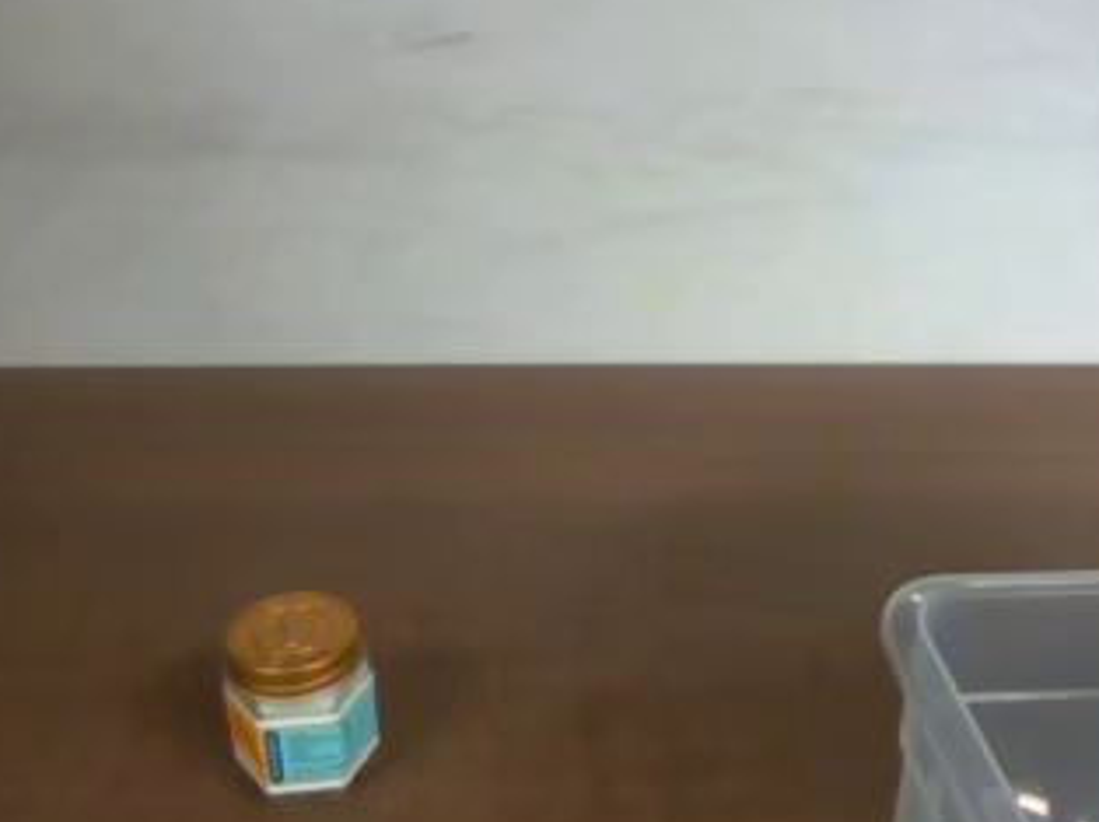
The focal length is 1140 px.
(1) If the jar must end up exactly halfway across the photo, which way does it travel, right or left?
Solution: Right.
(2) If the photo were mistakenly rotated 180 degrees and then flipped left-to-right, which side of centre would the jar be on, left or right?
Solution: Left.
